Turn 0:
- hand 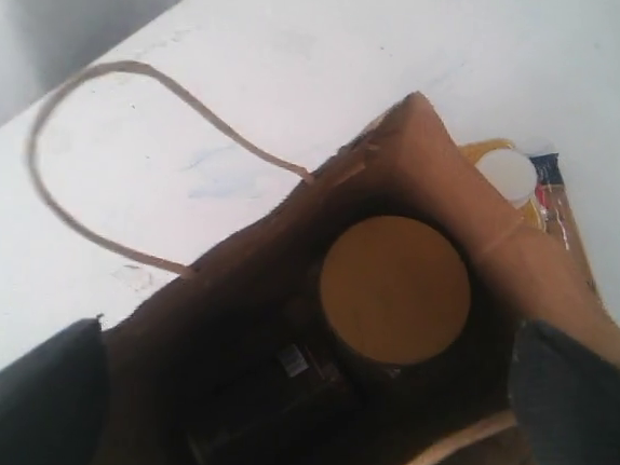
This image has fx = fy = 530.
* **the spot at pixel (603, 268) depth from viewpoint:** 492 mm
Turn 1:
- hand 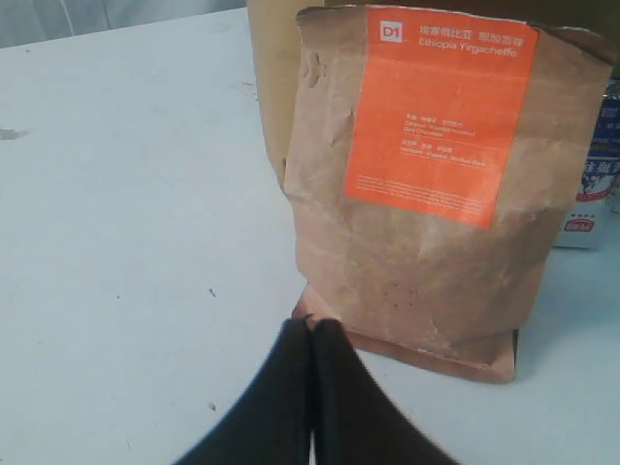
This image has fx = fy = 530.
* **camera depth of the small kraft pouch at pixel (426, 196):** 225 mm
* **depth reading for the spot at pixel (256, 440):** 72 mm
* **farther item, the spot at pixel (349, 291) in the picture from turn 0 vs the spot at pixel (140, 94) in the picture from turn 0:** the spot at pixel (140, 94) in the picture from turn 0
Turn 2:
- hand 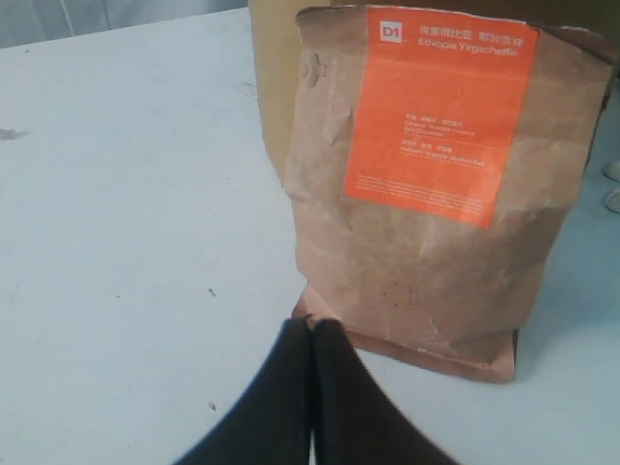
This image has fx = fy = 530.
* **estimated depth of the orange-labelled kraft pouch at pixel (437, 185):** 248 mm
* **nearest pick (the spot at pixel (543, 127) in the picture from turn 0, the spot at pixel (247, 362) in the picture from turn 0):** the spot at pixel (247, 362) in the picture from turn 0
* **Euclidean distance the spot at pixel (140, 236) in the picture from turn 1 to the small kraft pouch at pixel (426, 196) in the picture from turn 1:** 213 mm
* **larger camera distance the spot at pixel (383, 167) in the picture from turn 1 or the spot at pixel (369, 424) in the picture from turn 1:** the spot at pixel (383, 167) in the picture from turn 1
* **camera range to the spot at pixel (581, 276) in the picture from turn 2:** 354 mm
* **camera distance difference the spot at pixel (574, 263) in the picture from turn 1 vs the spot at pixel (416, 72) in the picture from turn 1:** 119 mm
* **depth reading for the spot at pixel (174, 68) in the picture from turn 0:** 586 mm
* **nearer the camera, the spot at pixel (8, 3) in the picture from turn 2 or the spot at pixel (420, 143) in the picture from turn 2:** the spot at pixel (420, 143) in the picture from turn 2
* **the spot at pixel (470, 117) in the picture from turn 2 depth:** 239 mm
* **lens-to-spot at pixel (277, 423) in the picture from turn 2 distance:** 77 mm
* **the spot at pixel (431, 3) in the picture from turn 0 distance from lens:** 600 mm
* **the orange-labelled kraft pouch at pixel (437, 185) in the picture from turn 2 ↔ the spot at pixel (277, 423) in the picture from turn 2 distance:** 189 mm
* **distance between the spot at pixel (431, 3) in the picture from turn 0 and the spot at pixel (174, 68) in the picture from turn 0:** 299 mm
